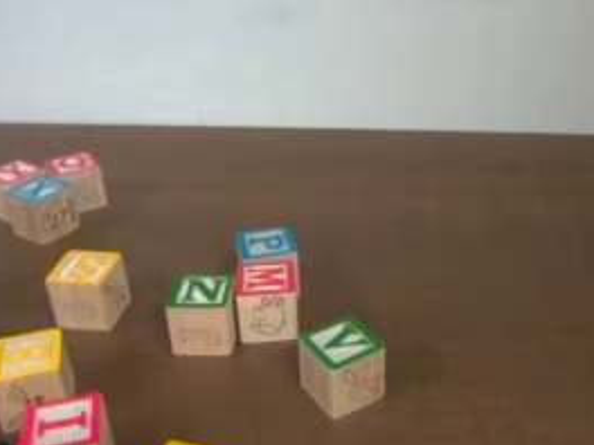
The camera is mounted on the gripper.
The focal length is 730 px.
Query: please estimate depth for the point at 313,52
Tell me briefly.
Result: 59.7 cm.
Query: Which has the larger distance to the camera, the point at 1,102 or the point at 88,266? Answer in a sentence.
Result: The farther one is the point at 1,102.
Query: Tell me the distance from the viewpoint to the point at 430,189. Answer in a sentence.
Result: It's 52.5 cm away.
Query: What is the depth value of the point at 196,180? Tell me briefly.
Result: 55.3 cm from the camera.
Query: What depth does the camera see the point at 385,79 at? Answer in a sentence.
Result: The point at 385,79 sits about 60.2 cm away.
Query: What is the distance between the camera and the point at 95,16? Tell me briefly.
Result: Maybe 60.5 cm.
